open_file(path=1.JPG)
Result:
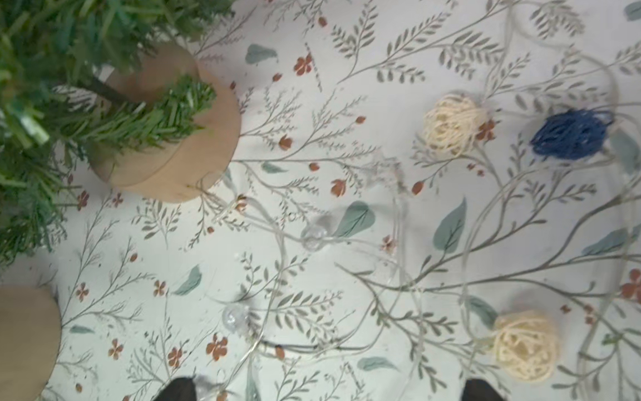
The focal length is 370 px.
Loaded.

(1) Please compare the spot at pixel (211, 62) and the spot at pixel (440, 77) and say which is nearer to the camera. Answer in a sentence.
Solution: Of the spot at pixel (211, 62) and the spot at pixel (440, 77), the lower depth value goes to the spot at pixel (440, 77).
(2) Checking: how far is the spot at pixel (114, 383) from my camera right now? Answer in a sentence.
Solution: The spot at pixel (114, 383) lies at roughly 28.6 cm from the camera.
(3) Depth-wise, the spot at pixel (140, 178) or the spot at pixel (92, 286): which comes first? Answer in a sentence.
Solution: Out of the spot at pixel (140, 178) and the spot at pixel (92, 286), closest to the camera is the spot at pixel (140, 178).
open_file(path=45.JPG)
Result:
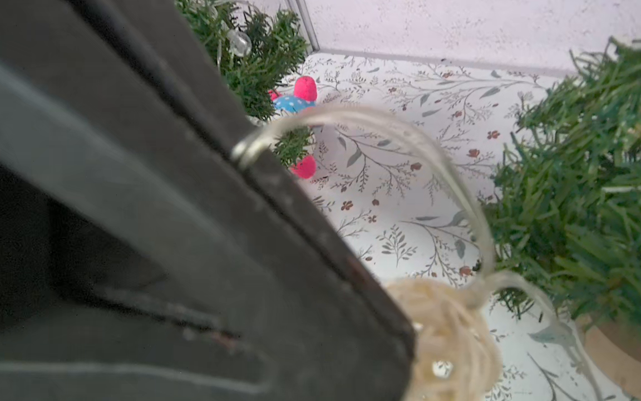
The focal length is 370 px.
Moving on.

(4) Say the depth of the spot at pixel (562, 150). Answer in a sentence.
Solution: The distance from the camera to the spot at pixel (562, 150) is 18.3 cm.
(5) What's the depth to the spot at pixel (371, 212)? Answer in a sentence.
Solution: The spot at pixel (371, 212) is at a depth of 47.5 cm.
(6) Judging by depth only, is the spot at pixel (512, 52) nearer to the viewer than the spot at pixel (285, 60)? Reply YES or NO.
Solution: NO.
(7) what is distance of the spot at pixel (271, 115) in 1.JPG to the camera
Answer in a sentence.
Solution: The scene depth at the spot at pixel (271, 115) in 1.JPG is 29.0 cm.
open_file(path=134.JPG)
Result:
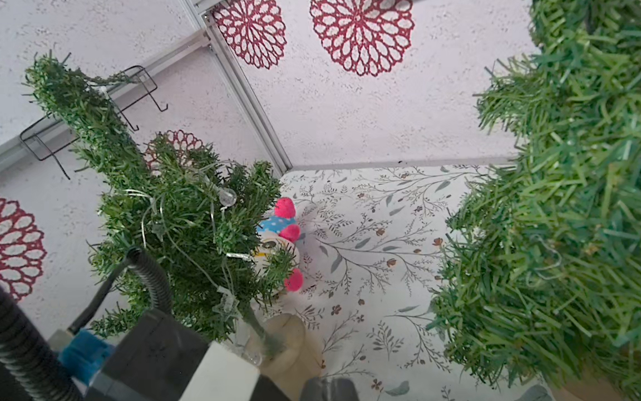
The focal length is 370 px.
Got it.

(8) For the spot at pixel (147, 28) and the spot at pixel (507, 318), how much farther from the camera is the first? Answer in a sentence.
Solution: Behind the spot at pixel (507, 318), at a greater camera distance, sits the spot at pixel (147, 28), by 58.4 cm.
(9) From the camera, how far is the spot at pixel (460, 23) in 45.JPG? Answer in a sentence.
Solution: Measured from the camera, the spot at pixel (460, 23) in 45.JPG is 62.8 cm away.
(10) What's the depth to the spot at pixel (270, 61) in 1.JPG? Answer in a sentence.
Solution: The estimated depth of the spot at pixel (270, 61) in 1.JPG from the camera is 30.4 cm.
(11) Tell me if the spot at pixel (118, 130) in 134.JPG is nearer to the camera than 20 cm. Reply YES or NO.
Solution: NO.
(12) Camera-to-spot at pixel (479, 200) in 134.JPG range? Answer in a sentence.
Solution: From where the picture was taken, the spot at pixel (479, 200) in 134.JPG is about 26.5 cm away.
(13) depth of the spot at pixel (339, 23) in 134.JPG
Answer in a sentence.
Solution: The spot at pixel (339, 23) in 134.JPG lies at roughly 68.8 cm from the camera.
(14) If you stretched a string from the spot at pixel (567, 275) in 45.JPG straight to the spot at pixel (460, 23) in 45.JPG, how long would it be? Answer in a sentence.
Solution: The real-world distance between the spot at pixel (567, 275) in 45.JPG and the spot at pixel (460, 23) in 45.JPG is approximately 58.1 cm.
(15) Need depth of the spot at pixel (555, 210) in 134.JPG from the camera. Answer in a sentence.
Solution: The z-distance from the camera to the spot at pixel (555, 210) in 134.JPG is 17.1 cm.
